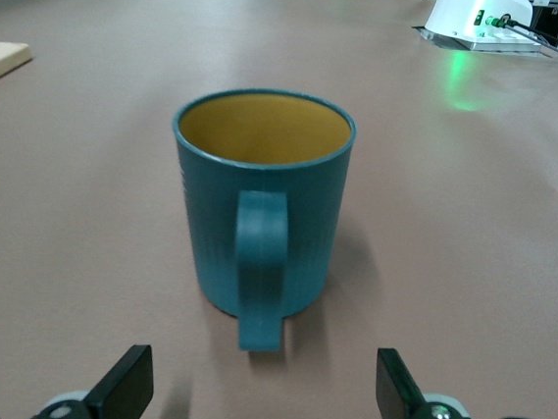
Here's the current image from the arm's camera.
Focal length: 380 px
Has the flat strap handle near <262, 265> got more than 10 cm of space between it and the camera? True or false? True
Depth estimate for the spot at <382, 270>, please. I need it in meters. About 0.234 m.
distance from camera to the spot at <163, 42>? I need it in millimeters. The depth is 626 mm.
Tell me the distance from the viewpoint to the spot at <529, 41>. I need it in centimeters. About 74.5 cm from the camera.
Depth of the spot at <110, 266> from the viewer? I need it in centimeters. I'd estimate 22.5 cm.
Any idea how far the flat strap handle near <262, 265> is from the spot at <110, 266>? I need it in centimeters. I'd say 12.9 cm.
